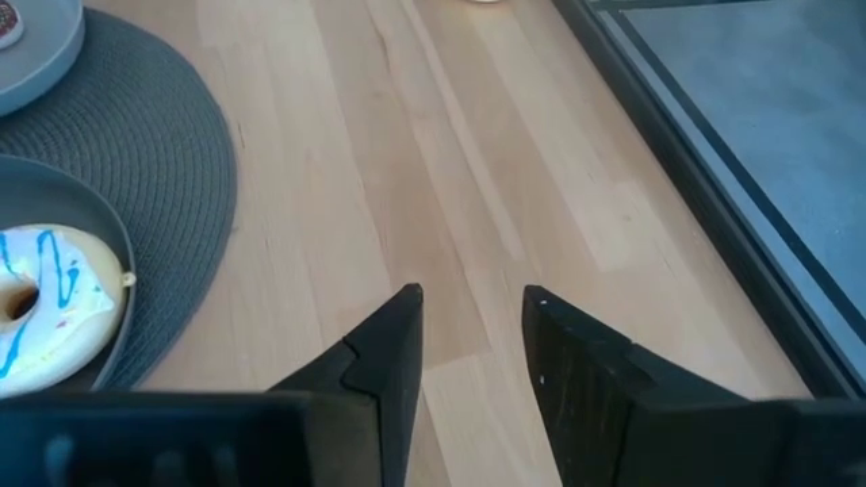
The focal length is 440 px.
(1) Which way should the white donut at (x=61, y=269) slide to reach the farther side edge of the photo, left or right?
Solution: right
(2) To centre the grey plate at (x=46, y=196) by extending the frame, which side should I extend, left or right?
Solution: left
